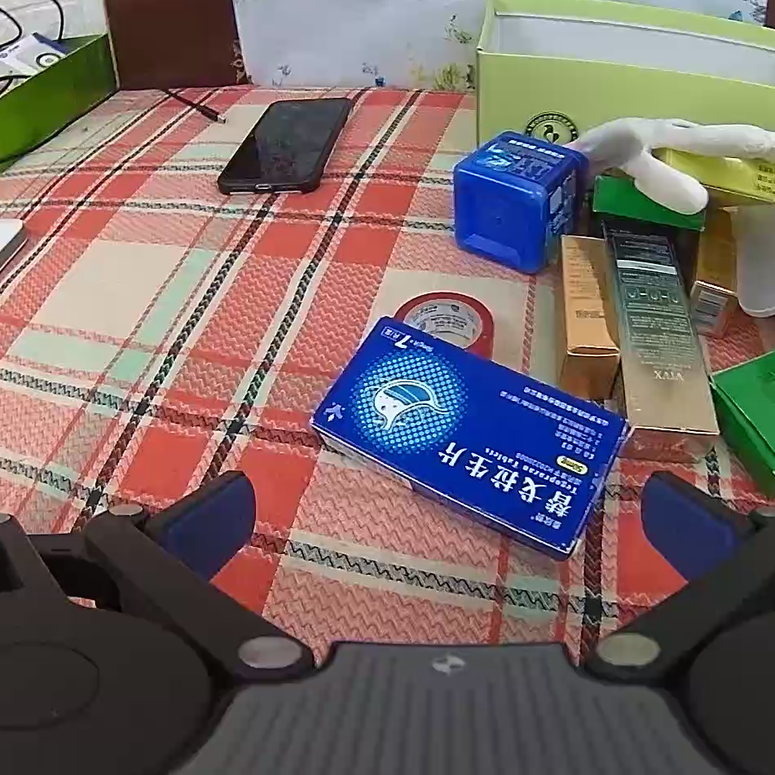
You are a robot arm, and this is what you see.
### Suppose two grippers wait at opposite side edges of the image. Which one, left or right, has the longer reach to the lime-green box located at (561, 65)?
left

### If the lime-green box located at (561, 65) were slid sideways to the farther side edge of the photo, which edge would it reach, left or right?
left

